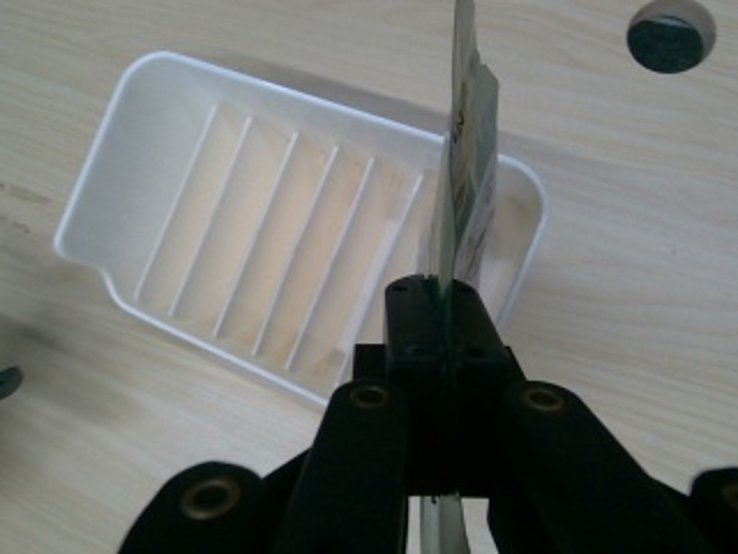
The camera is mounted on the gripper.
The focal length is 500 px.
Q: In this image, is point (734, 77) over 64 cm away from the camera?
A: no
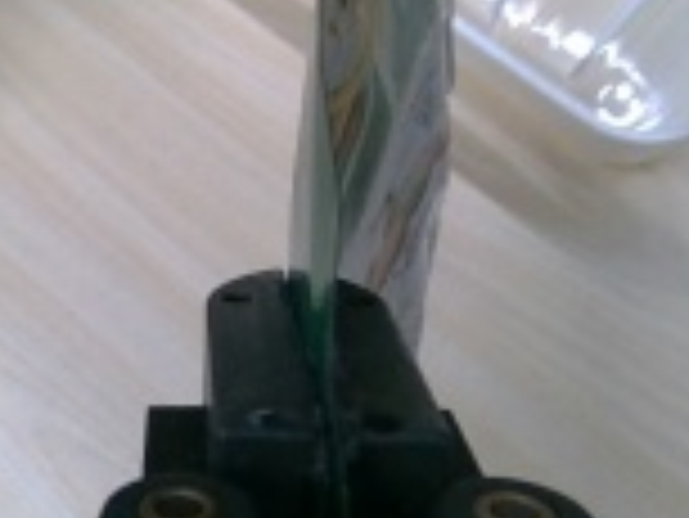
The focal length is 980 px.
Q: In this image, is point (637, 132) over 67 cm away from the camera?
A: no
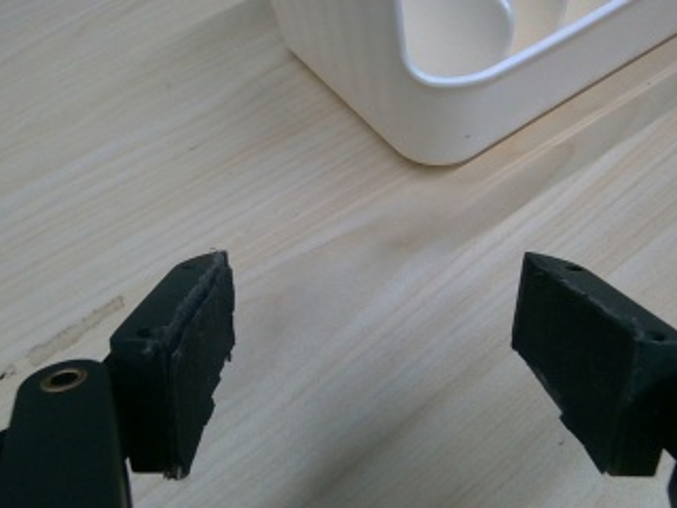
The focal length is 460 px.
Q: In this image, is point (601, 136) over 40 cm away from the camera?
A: no
